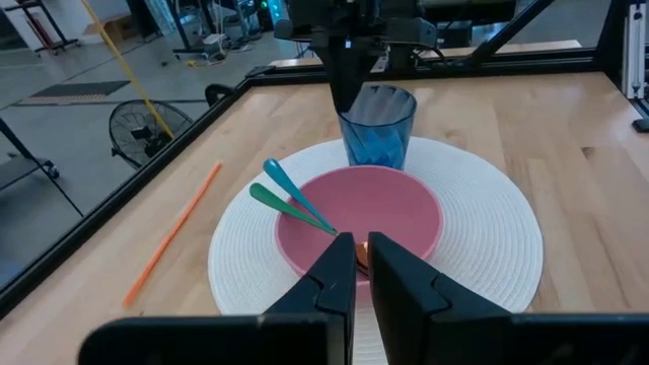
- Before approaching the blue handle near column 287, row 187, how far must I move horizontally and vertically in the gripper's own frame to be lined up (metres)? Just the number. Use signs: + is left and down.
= [0.051, 0.058]
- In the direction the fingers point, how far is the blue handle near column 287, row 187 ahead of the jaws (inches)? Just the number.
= 8.4
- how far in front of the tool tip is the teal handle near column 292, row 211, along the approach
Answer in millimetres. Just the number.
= 191
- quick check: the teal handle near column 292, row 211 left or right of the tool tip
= left
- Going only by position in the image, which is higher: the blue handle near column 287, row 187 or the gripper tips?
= the blue handle near column 287, row 187
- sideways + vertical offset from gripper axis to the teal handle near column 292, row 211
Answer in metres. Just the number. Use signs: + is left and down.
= [0.044, 0.075]
